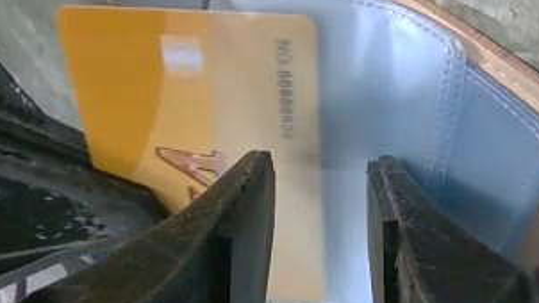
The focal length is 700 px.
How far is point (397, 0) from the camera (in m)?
0.135
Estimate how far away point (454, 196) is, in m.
0.135
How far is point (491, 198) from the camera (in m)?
0.128
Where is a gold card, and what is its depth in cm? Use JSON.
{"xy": [182, 93], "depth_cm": 15.0}
